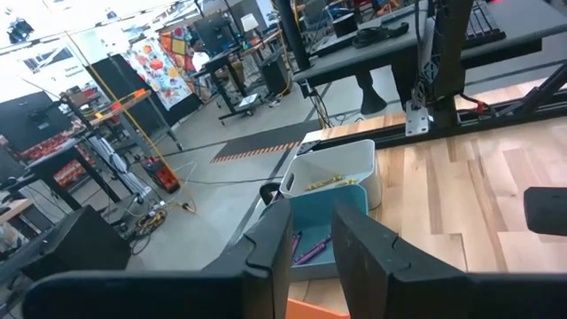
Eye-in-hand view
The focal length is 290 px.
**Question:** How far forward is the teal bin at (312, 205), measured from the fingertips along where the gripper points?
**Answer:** 388 mm

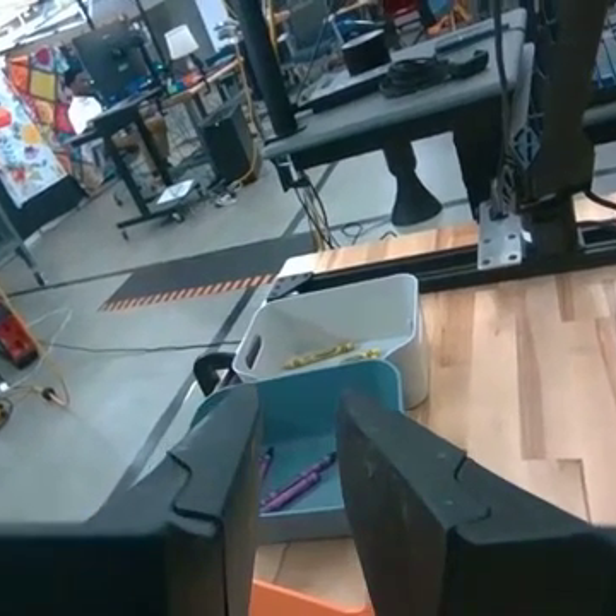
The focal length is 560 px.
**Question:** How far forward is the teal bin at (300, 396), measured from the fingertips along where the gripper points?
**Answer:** 386 mm

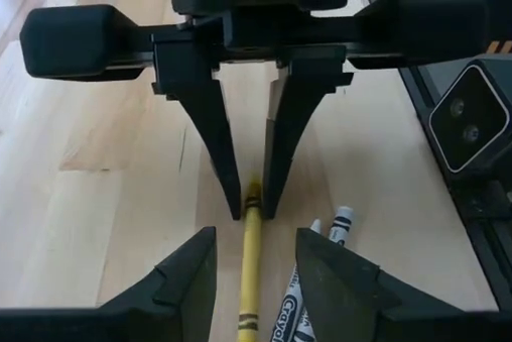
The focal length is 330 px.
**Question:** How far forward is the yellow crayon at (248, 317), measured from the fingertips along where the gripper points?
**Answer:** 17 mm

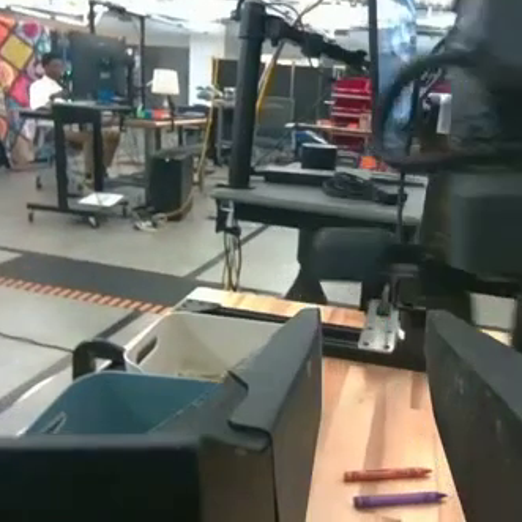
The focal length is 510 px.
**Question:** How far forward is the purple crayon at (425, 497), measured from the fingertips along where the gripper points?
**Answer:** 279 mm

